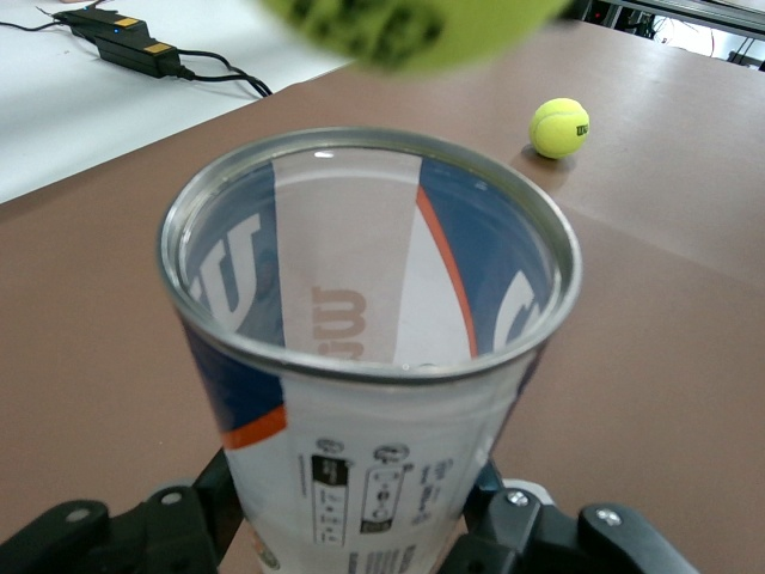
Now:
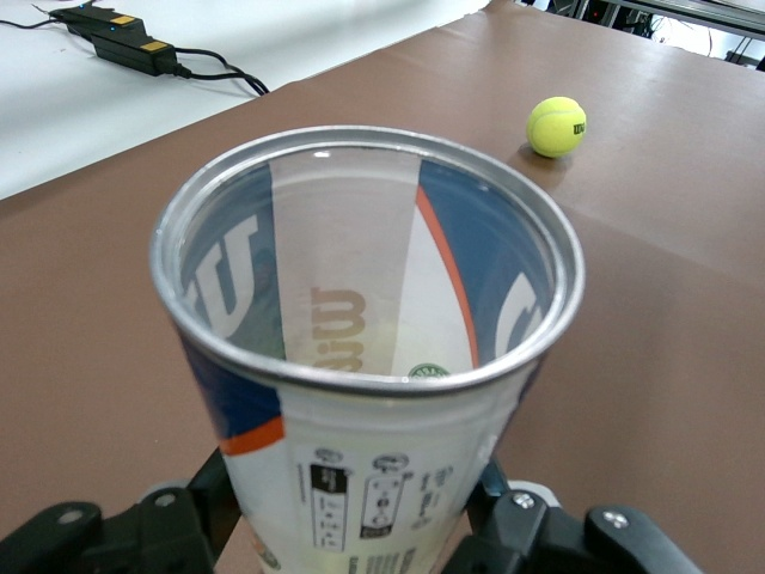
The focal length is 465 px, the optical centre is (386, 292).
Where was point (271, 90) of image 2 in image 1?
[274, 91]
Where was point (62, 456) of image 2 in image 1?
[68, 457]
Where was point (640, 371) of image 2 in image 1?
[643, 372]
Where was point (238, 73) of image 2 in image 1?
[241, 75]
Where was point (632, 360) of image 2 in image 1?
[636, 361]
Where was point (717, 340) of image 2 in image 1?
[721, 341]
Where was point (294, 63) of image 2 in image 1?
[297, 65]
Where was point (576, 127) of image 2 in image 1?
[579, 128]
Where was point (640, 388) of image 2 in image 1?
[643, 389]
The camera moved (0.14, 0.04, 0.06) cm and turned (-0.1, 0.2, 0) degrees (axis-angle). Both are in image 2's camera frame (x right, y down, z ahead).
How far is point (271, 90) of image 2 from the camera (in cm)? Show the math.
Same point in image 1: (274, 91)
Lens distortion: small
Without the rotation = (274, 91) rotated by (0.1, -0.2, 0) degrees = (272, 90)
Parallax in x = 272 - 271 = 1 px, too small to triangulate
Depth by eye ≈ 62.6 cm
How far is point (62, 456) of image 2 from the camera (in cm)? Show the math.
Same point in image 1: (68, 457)
Lens distortion: small
Without the rotation = (68, 457) rotated by (0.1, -0.2, 0) degrees = (66, 456)
Parallax in x = 66 - 62 = 4 px, too small to triangulate
Depth by eye ≈ 25.2 cm
